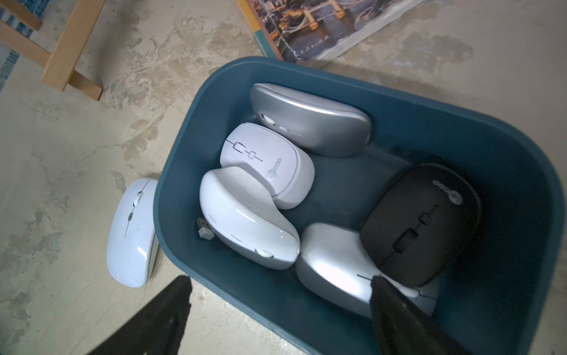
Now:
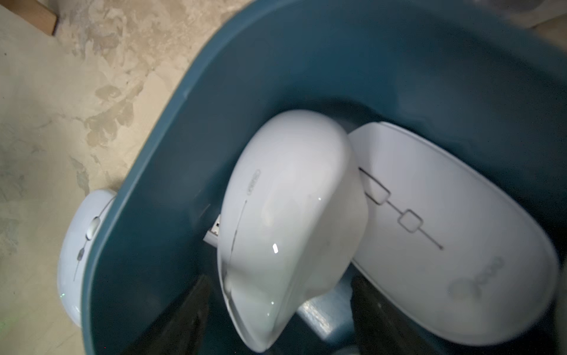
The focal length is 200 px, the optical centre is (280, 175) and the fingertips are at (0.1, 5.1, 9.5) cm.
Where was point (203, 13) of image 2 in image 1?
[198, 71]
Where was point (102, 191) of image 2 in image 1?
[141, 178]
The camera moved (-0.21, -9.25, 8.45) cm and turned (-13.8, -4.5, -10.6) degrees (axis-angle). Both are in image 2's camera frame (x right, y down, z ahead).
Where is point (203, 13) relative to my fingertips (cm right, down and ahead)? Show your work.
Same point in image 1: (198, 71)
Lens distortion: small
Without the rotation = (198, 71) rotated by (13.8, 4.5, 10.6) degrees = (231, -11)
Parallax in x = 231 − 203 = 28 px
Pixels from centre = 231 − 280 = -49 px
Depth = (focal length × move right − pixels from centre × move ahead) ÷ parallax = (200 × (-0.21) − (-49) × 8.45) ÷ 28 = (-42 − (-414.05)) ÷ 28 = 372.05 ÷ 28 = 13.3 cm
Right of the camera ≈ -5.1 cm
Down from the camera ≈ -10.1 cm
From the fingertips = (right, down, depth) − fingertips = (-5.1, -10.1, 13.3) − (0.1, 5.1, 9.5) = (-5.2, -15.2, 3.8) cm
Is that point where the fingertips would close? no
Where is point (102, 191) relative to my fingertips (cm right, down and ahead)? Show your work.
Same point in image 1: (141, 178)
Lens distortion: small
Without the rotation = (141, 178) rotated by (13.8, 4.5, 10.6) degrees = (164, 106)
Parallax in y = 106 − 191 = -85 px
Pixels from centre = 106 − 175 = -69 px
Depth = (focal length × move down − pixels from centre × move ahead) ÷ parallax = (200 × (-9.25) − (-69) × 8.45) ÷ (-85) = (-1850 − (-583.05)) ÷ (-85) = -1266.95 ÷ (-85) = 14.9 cm
Right of the camera = (x − centre x) × depth ÷ focal length = (102 − 280) × 14.9 ÷ 200 = -13.3 cm
Down from the camera = (y − centre y) × depth ÷ focal length = (191 − 175) × 14.9 ÷ 200 = 1.2 cm
From the fingertips = (right, down, depth) − fingertips = (-13.3, 1.2, 14.9) − (0.1, 5.1, 9.5) = (-13.4, -3.9, 5.4) cm
Is that point where the fingertips would close? no
